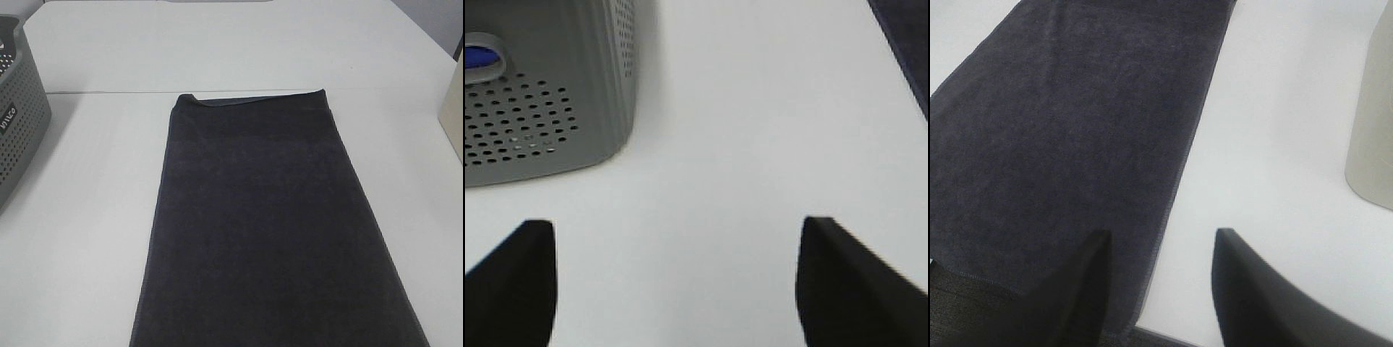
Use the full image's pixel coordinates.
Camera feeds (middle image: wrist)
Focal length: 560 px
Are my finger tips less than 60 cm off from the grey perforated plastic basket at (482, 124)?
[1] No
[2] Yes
2
